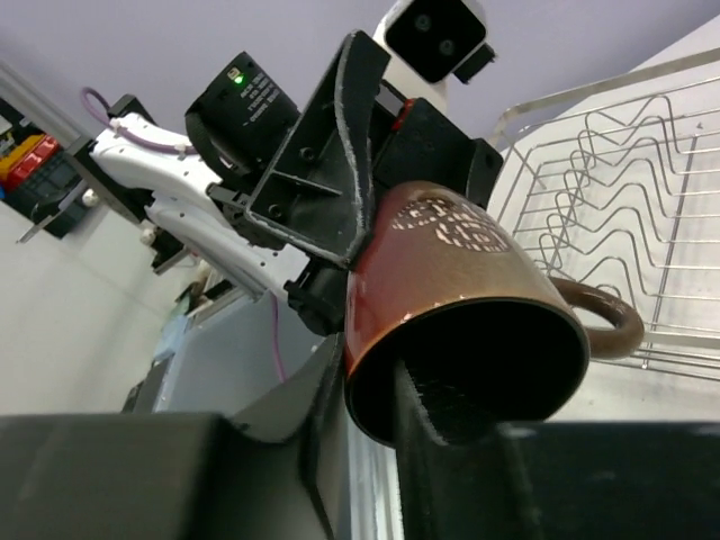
What distance separates pixel x=324, y=161 from the camera in centimetres?

Approximately 19.3 cm

How far does pixel x=52, y=258 lie from the point of view of this shot in centimetres?

Approximately 255.8 cm

How far apart are pixel x=52, y=258 and pixel x=205, y=236 in real space, point to point in centimetres?

Approximately 262.2 cm

How far is pixel x=152, y=107 from where the picture was taken in centimetres?

Approximately 66.0 cm

What depth would a depth sensor at the camera report for pixel x=205, y=236 in centimetres?

Approximately 52.7 cm

I'm wondering how far pixel x=563, y=37 is from pixel x=30, y=97. Report lengths in centimetres.

Approximately 77.0 cm

which is deeper pixel x=30, y=97 or pixel x=118, y=253

Pixel x=118, y=253

